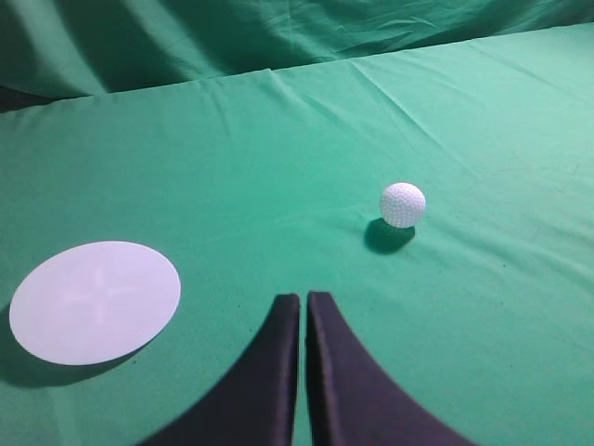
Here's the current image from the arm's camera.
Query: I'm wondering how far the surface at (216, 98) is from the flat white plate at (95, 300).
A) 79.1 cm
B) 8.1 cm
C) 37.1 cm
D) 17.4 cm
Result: C) 37.1 cm
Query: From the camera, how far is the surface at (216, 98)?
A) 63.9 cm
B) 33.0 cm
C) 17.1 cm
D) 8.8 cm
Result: A) 63.9 cm
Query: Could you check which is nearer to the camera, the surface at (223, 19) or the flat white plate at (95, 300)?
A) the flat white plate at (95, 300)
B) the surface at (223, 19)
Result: A) the flat white plate at (95, 300)
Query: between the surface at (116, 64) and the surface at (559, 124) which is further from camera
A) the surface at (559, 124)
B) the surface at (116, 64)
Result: B) the surface at (116, 64)
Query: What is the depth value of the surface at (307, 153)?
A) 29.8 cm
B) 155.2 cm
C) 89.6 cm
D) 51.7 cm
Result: D) 51.7 cm
